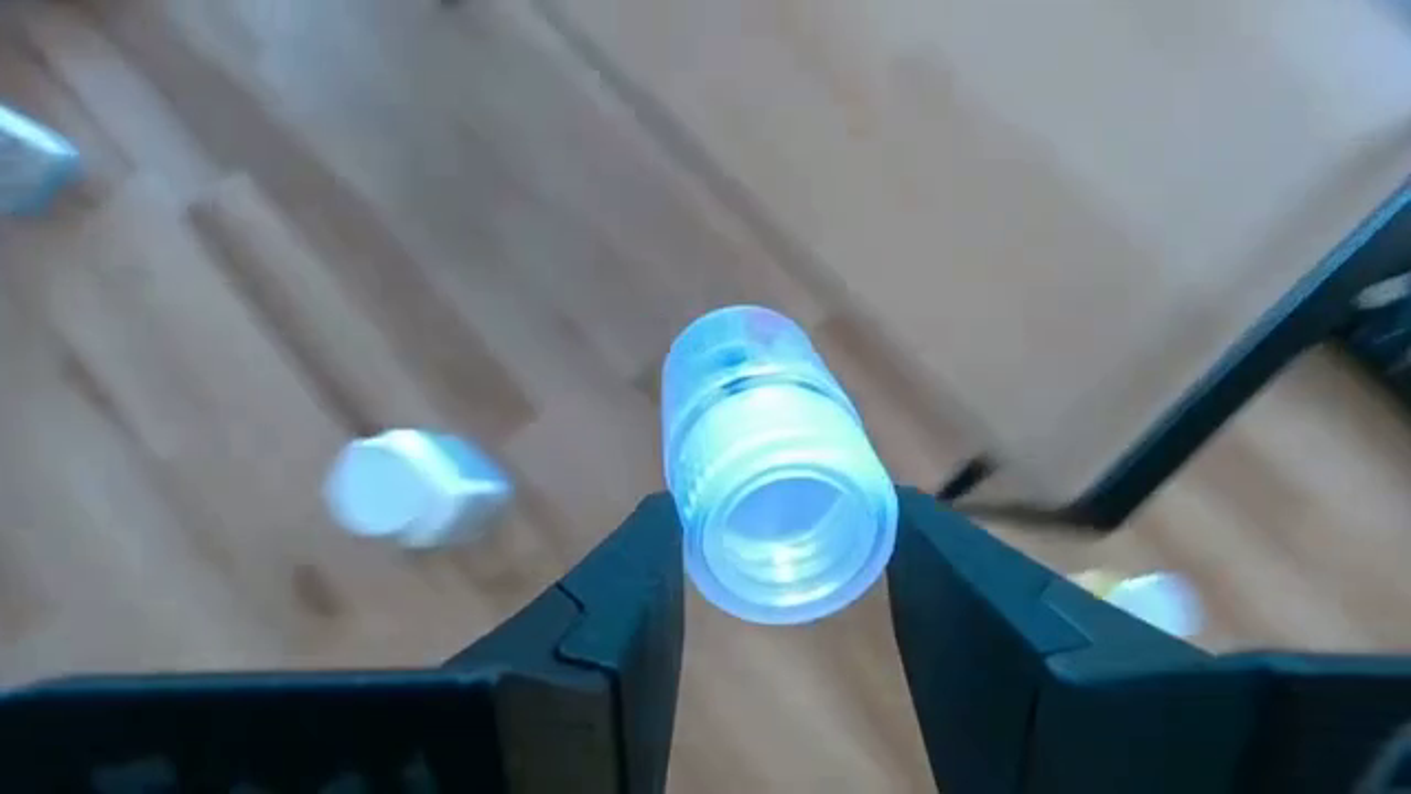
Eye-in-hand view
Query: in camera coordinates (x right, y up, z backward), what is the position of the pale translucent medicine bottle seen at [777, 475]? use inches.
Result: (0.3, -0.4, -3.8)
